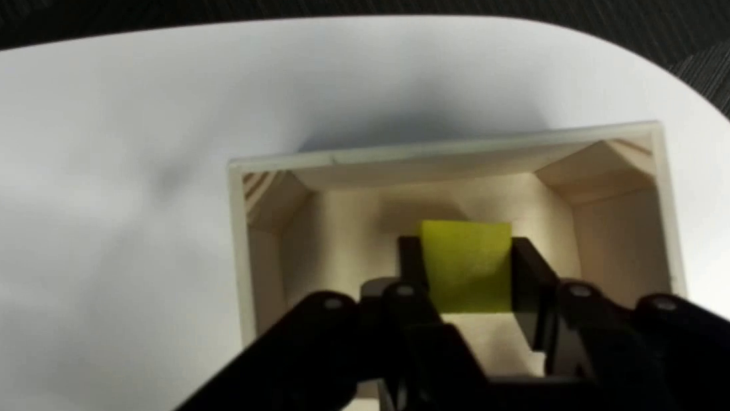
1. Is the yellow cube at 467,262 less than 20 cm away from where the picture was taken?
yes
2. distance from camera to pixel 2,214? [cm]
20.3 cm
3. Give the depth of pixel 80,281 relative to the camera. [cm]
20.2 cm
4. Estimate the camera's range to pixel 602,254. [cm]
18.4 cm
